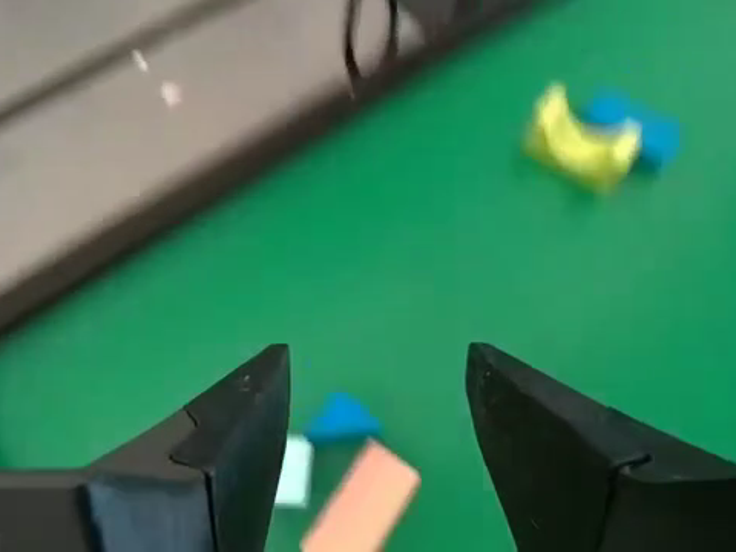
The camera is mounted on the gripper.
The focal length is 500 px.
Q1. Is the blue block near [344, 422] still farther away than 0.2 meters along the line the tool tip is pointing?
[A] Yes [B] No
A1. [B] No

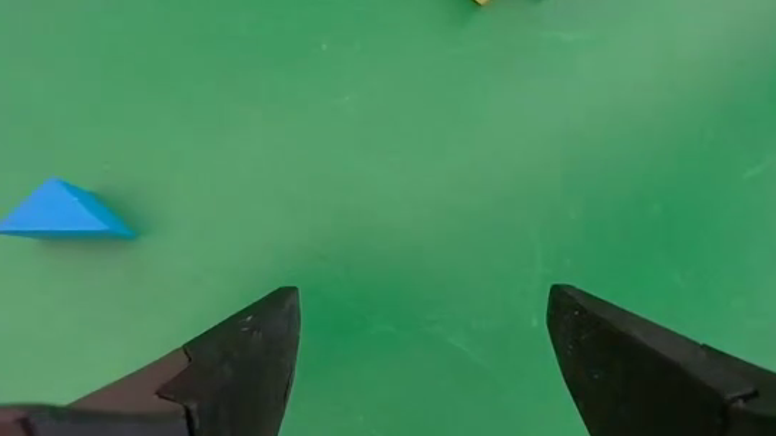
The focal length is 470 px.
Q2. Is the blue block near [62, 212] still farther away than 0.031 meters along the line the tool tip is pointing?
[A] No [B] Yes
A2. [B] Yes

